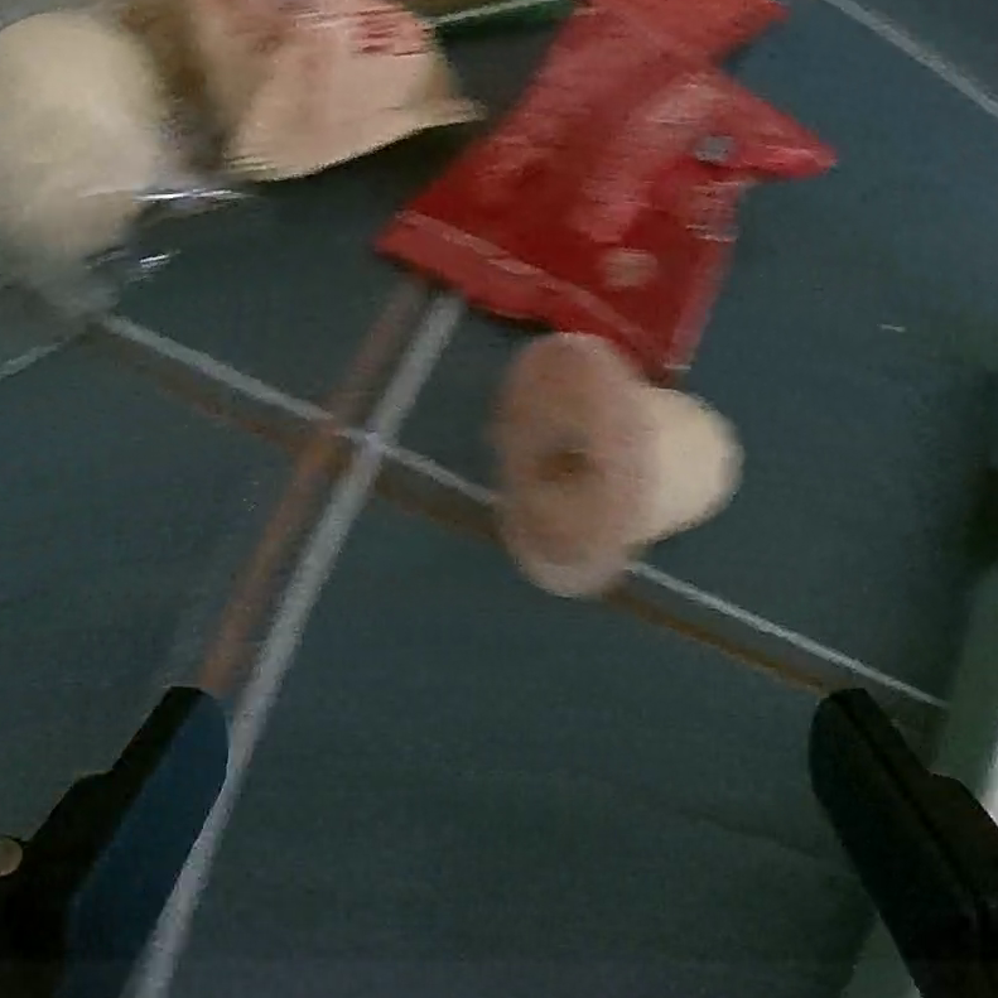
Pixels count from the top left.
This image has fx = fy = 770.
Taking the pale bun as reference, does the pale jelly cup lie to the right or left of it in the picture?
right

Is the pale jelly cup narrow enough for gripper fingers that max out at 3 inches?
yes

The pale bun won't move. To reach it, does the pale jelly cup go up or down in the image?
up

